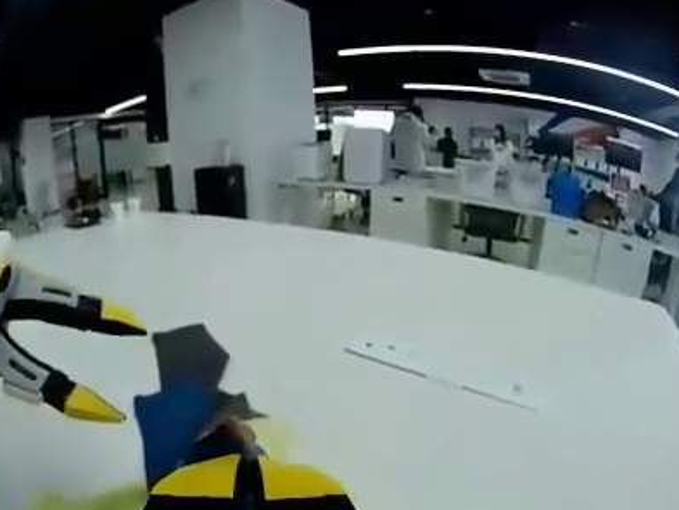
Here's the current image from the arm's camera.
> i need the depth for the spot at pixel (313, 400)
40.6 cm.
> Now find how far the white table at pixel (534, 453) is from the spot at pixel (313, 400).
27.3 cm.
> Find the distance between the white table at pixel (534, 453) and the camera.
31.9 cm.
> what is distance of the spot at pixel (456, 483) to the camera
29.0 cm.
